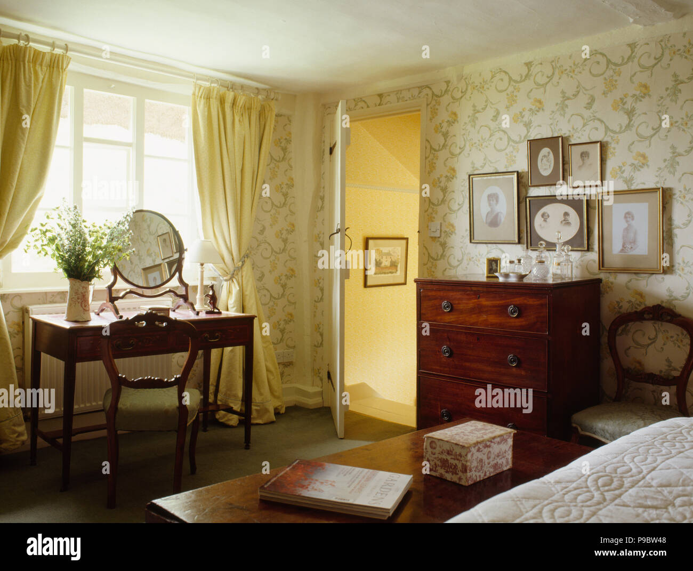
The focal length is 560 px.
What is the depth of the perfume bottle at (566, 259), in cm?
335.4
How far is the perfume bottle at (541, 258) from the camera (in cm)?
315.2
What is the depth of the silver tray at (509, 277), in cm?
302.5
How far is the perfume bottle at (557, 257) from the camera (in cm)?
334.2
